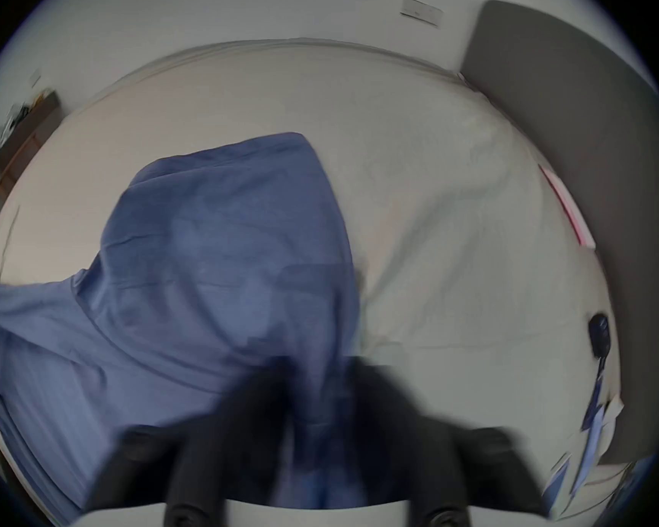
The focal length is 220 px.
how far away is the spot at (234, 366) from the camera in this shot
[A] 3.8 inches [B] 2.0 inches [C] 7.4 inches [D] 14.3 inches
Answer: A
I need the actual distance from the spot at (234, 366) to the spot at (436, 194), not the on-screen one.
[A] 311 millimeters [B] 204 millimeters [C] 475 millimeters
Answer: B
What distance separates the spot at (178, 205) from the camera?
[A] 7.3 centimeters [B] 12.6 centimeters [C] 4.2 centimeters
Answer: B
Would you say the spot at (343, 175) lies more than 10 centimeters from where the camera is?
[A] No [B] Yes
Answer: B
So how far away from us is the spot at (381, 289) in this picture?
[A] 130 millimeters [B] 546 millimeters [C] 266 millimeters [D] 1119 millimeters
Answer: A
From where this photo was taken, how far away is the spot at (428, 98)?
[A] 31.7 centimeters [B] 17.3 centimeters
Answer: A
